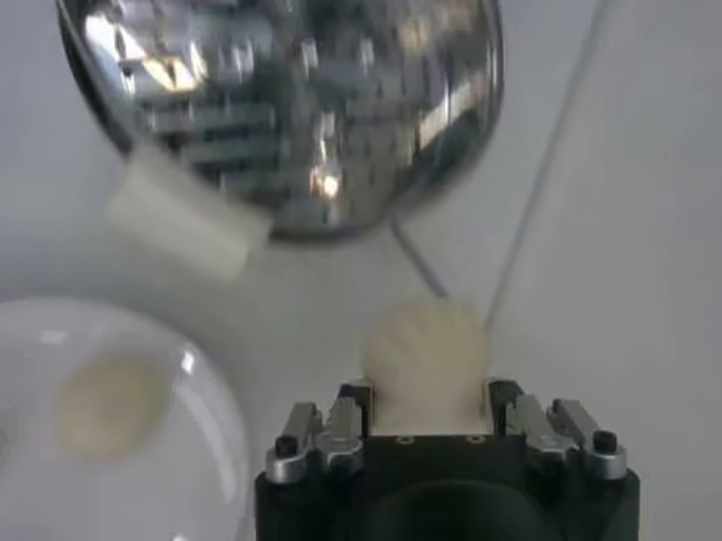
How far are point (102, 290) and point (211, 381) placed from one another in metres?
0.12

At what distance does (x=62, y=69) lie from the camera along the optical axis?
1.481ft

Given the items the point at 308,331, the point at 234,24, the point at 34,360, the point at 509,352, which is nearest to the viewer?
the point at 234,24

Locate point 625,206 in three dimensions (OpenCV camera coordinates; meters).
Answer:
(0.405, -0.098, 0.705)

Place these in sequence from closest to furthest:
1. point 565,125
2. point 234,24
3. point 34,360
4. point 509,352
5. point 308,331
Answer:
1. point 234,24
2. point 34,360
3. point 308,331
4. point 509,352
5. point 565,125

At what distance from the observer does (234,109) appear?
35.3 centimetres

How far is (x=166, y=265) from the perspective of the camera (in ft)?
1.54

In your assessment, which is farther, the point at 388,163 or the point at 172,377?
the point at 172,377

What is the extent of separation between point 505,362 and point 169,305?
1.303 feet

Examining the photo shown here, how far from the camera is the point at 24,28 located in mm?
443

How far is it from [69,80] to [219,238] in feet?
0.91

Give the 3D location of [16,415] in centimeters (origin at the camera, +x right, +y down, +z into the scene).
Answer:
(-27.4, 11.6, 41.0)

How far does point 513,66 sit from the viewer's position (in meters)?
0.65

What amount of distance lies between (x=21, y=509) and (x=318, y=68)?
1.374 ft

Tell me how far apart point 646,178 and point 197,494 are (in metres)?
0.74

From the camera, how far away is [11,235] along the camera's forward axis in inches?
16.72

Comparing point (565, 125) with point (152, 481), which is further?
point (565, 125)

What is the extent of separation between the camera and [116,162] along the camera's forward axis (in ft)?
1.51

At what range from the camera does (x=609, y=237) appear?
2.265 ft

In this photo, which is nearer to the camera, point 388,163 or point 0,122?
point 388,163

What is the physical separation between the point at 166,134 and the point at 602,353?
0.61 meters

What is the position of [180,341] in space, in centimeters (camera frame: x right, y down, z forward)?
(-15.8, 6.3, 44.1)

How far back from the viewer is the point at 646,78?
73.7cm
